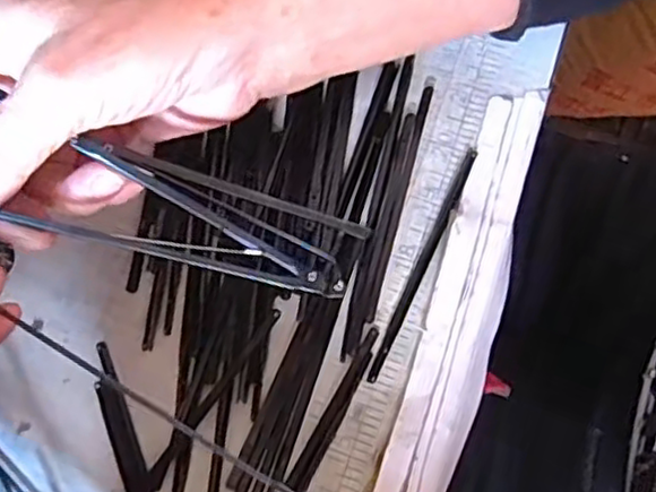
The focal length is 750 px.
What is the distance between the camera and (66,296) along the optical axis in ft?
0.948

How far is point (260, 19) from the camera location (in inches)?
8.99

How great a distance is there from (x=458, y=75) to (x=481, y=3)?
0.044 meters

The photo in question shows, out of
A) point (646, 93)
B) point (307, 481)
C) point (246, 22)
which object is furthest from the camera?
point (646, 93)

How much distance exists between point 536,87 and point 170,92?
0.514 ft

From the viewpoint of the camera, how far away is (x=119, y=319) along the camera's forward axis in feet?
0.938

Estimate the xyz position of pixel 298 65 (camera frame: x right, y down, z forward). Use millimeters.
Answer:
(-10, -62, 252)

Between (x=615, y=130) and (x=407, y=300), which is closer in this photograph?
(x=407, y=300)

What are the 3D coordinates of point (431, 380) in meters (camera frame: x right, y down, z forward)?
(0.037, 0.049, 0.273)

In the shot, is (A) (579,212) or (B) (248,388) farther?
(A) (579,212)

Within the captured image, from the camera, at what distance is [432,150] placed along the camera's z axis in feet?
0.986

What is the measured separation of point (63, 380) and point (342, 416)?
10.6 cm

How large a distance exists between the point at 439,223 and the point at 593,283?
0.186m

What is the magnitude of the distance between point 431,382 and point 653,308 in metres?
0.211

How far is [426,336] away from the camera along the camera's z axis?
277 mm

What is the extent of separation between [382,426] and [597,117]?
2.052 feet

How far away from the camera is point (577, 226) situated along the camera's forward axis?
450 millimetres

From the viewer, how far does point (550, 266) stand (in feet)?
1.461

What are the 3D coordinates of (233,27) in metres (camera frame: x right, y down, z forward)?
(-0.028, -0.066, 0.222)

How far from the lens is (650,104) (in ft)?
2.386

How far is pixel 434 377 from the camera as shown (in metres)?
0.273

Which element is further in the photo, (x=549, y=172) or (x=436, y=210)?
(x=549, y=172)

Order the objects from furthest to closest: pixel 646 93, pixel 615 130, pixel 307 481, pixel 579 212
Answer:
pixel 615 130, pixel 646 93, pixel 579 212, pixel 307 481
